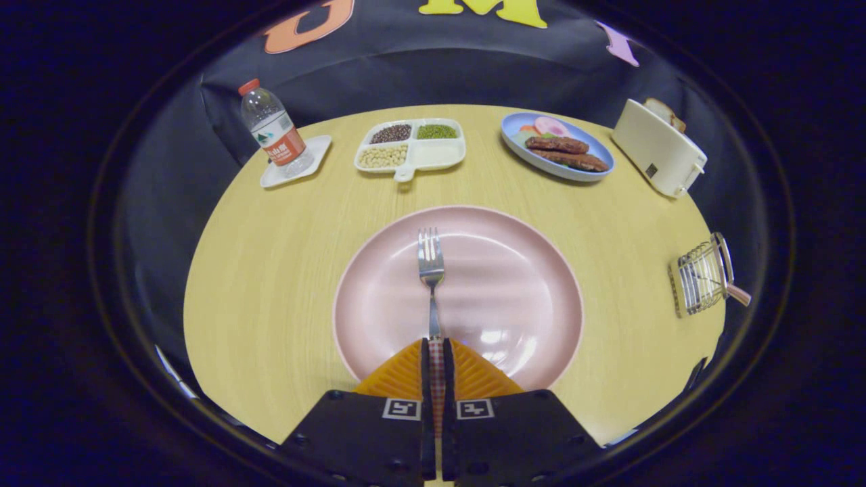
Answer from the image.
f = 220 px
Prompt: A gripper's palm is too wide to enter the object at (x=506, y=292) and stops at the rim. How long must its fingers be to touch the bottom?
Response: About 0.022 metres

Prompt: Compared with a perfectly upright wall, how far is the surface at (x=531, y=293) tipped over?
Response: About 86 deg

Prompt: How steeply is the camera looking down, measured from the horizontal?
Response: About 62 deg

